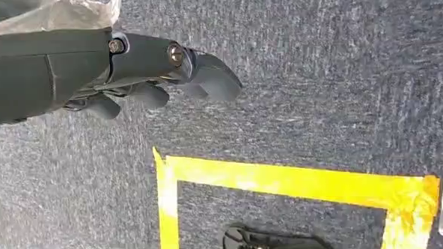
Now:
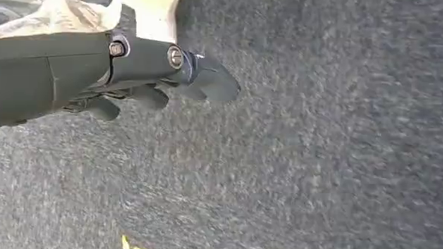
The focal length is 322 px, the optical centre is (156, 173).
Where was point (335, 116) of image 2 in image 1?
out of view
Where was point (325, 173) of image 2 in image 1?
out of view
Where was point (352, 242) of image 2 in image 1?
[413, 76]
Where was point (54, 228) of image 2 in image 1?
[88, 160]
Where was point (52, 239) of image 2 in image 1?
[89, 172]
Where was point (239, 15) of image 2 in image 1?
out of view
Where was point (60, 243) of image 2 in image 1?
[96, 173]
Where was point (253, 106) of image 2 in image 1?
out of view
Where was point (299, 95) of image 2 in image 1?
out of view
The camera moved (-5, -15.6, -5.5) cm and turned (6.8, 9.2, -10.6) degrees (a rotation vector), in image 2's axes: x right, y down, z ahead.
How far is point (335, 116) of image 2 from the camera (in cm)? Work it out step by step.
Same point in image 1: out of view, so can't triangulate
Depth by eye ≈ 63.1 cm
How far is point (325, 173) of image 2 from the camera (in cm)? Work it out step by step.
Same point in image 1: out of view, so can't triangulate
Depth by eye ≈ 64.3 cm
